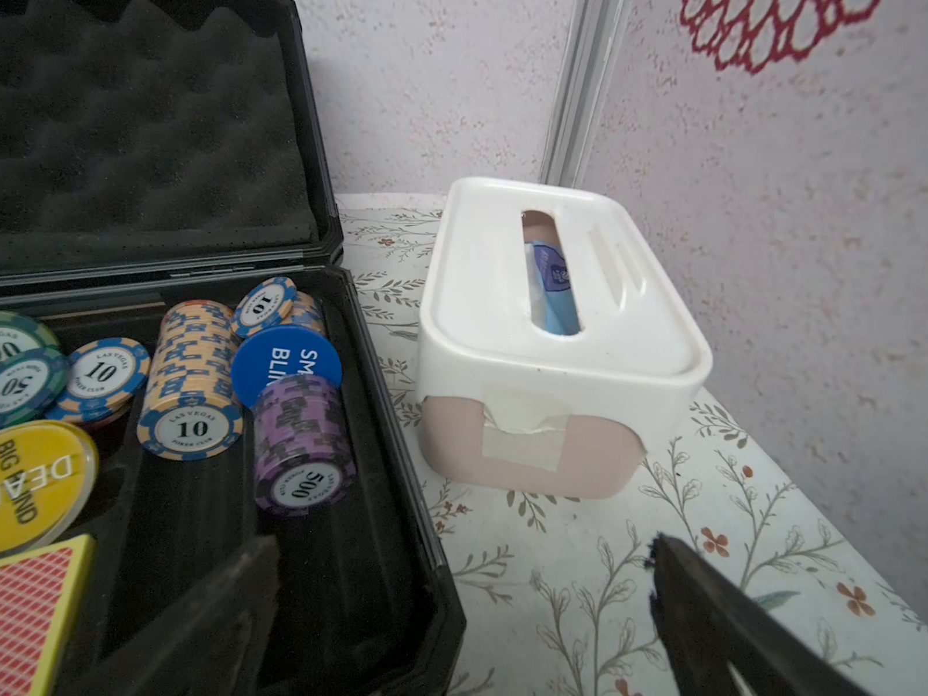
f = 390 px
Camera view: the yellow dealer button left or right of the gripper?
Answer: left
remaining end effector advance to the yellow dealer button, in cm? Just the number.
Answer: 4.3
